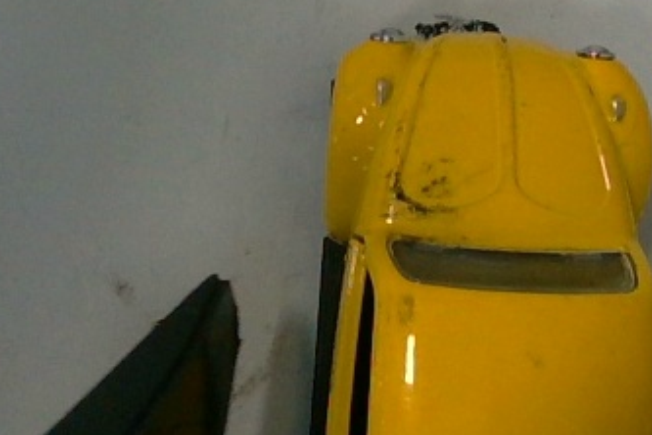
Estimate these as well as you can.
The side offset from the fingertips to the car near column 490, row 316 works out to 0.1 inches right.
